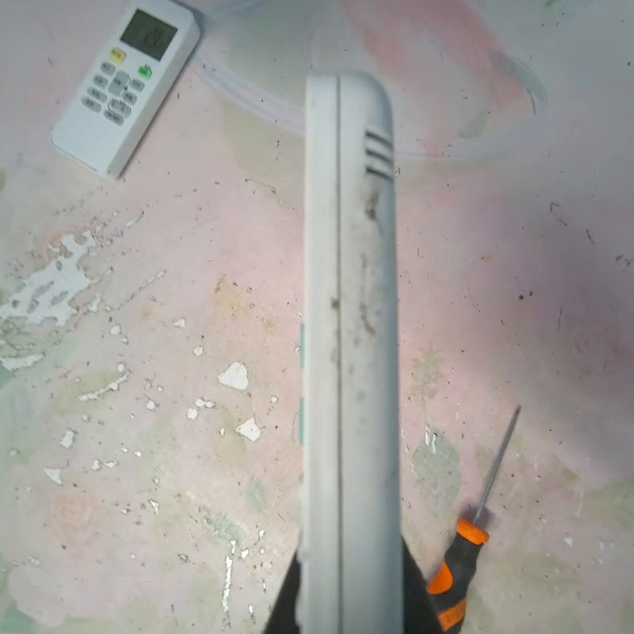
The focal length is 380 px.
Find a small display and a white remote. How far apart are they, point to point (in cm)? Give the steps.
Small display: pixel (150, 33), depth ≈ 28.4 cm
White remote: pixel (127, 81), depth ≈ 28.0 cm
Difference across the image ≈ 3.8 cm
Depth difference = 28.4 - 28.0 = 0.4 cm
Distance = √(difference across the image² + depth difference²) = √(3.8² + 0.4²) = 3.8 cm
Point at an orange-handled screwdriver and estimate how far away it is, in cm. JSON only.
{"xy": [449, 584], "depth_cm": 23.2}
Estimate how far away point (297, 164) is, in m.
0.281
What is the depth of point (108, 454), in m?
0.268
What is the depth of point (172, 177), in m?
0.287
